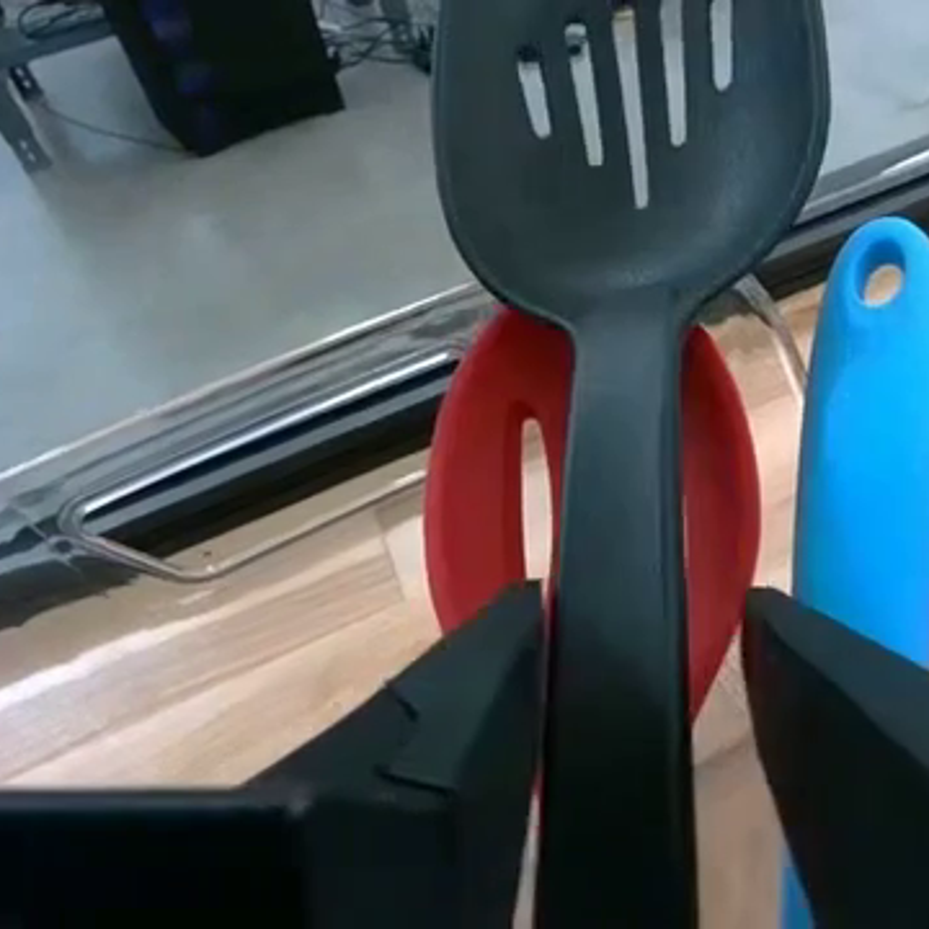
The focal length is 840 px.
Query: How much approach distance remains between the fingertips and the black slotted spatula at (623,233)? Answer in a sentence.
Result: Looking down the gripper's axis, the fingertips are behind the black slotted spatula at (623,233) by 4.6 cm.
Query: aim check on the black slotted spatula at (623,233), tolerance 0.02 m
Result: No.
